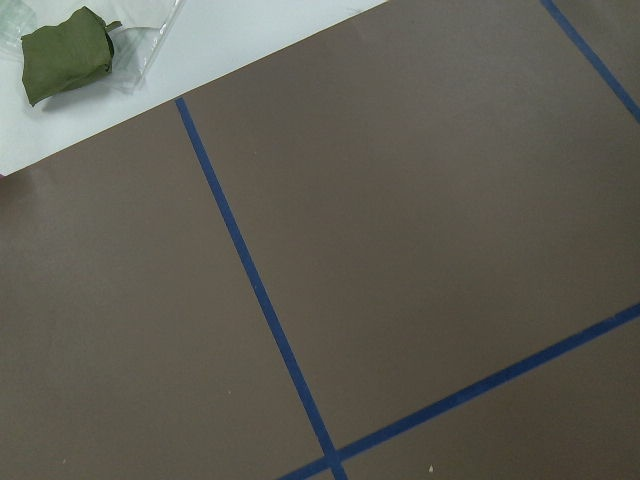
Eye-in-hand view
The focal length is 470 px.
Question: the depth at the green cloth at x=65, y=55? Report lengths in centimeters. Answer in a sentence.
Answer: From where the picture was taken, the green cloth at x=65, y=55 is about 60 cm away.

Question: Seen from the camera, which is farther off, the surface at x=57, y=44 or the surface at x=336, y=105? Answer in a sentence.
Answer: Of the pair the surface at x=57, y=44 and the surface at x=336, y=105, the one farther out is the surface at x=57, y=44.

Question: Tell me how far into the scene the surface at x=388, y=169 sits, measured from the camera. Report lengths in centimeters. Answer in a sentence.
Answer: The camera is separated from the surface at x=388, y=169 by 45 cm.

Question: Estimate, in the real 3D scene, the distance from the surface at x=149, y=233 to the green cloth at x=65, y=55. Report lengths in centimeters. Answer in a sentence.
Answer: Measured point to point, the surface at x=149, y=233 and the green cloth at x=65, y=55 are 31 cm apart.

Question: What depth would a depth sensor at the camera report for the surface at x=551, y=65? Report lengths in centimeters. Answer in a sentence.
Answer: The distance from the camera to the surface at x=551, y=65 is 47 cm.

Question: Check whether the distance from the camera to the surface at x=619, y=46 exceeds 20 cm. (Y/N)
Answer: Y

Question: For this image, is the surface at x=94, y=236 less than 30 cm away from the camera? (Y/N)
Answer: N

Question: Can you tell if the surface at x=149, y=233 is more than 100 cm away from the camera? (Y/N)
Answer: N

